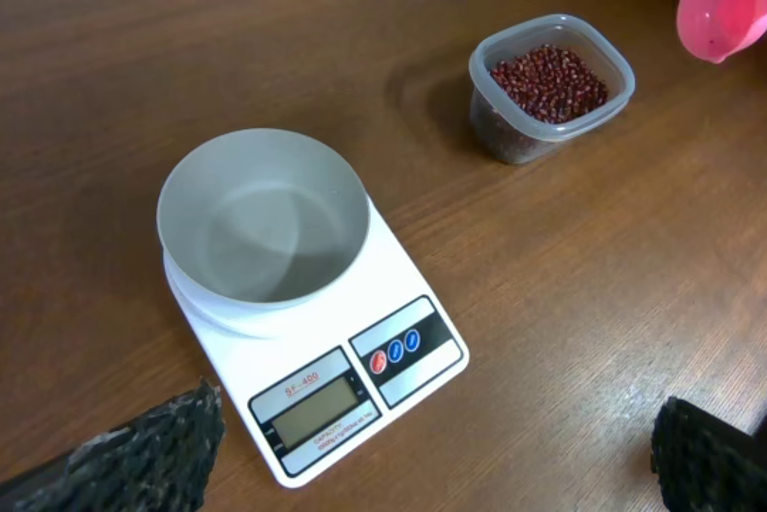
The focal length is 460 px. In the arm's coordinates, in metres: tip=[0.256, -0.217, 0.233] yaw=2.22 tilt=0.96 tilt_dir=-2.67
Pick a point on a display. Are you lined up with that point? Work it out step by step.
Display: at (297, 424)
Going straight down, the gripper lands at: (355, 471)
Offset right in the picture ~ -0.039 m
Offset up in the picture ~ 0.026 m
Picture right, in the arm's axes = (cos(yaw), sin(yaw)) = (cos(2.22), sin(2.22)) = (-0.605, 0.797)
Picture up, in the arm's axes = (-sin(yaw), cos(yaw)) = (-0.797, -0.605)
Move = offset right * picture right + offset up * picture up = -0.039 * (-0.605, 0.797) + 0.026 * (-0.797, -0.605) = (0.003, -0.047) m
Goal = tip + move = (0.256, -0.217) + (0.003, -0.047) = (0.259, -0.264) m
Length of the move = sqrt(0.003**2 + (-0.047)**2) = 0.047 m
Lined up (within 0.02 m)? 0.047 >= 0.02, so no
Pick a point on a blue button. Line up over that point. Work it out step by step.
Blue button: at (411, 339)
Going straight down, the gripper lands at: (355, 471)
Offset right in the picture ~ 0.031 m
Offset up in the picture ~ 0.087 m
Picture right, in the arm's axes = (cos(yaw), sin(yaw)) = (cos(2.22), sin(2.22)) = (-0.605, 0.797)
Picture up, in the arm's axes = (-sin(yaw), cos(yaw)) = (-0.797, -0.605)
Move = offset right * picture right + offset up * picture up = 0.031 * (-0.605, 0.797) + 0.087 * (-0.797, -0.605) = (-0.088, -0.028) m
Goal = tip + move = (0.256, -0.217) + (-0.088, -0.028) = (0.168, -0.245) m
Length of the move = sqrt((-0.088)**2 + (-0.028)**2) = 0.092 m
Lined up before moving (within 0.02 m)? 0.092 >= 0.02, so no
